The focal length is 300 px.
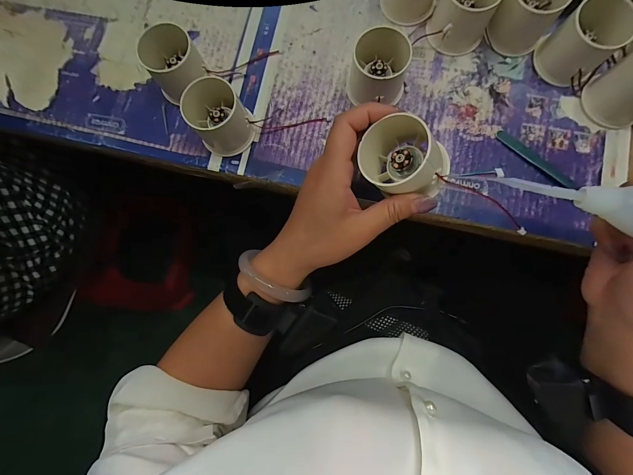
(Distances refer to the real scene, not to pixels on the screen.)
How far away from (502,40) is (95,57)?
43.1cm

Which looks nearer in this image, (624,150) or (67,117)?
(624,150)

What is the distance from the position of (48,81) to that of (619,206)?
1.698 feet

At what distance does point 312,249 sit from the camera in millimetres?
231

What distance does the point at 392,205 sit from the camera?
21.6cm

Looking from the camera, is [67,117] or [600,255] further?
[67,117]

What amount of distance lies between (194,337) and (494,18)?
420 millimetres

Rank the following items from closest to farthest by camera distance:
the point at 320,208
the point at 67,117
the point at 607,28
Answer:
the point at 320,208 < the point at 607,28 < the point at 67,117

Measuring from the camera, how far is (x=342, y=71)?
0.314 metres

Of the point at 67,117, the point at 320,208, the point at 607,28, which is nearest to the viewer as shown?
the point at 320,208

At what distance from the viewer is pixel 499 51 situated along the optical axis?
304 millimetres

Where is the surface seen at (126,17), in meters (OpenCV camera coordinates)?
(-0.213, -0.246, 0.337)

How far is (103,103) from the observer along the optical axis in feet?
1.066

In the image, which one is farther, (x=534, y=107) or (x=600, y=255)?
(x=534, y=107)

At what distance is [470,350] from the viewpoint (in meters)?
0.330

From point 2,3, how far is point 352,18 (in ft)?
1.337

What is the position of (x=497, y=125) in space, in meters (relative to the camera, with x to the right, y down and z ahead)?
(0.177, -0.109, 0.295)

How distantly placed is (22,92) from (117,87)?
11.1 centimetres

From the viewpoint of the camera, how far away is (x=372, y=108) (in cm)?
20.7

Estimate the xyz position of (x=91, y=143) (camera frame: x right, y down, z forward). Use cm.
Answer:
(-23.6, -9.9, 31.6)

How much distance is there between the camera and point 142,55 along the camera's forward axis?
272mm

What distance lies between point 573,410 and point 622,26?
0.325 metres

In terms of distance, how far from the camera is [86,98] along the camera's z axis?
32.5 centimetres
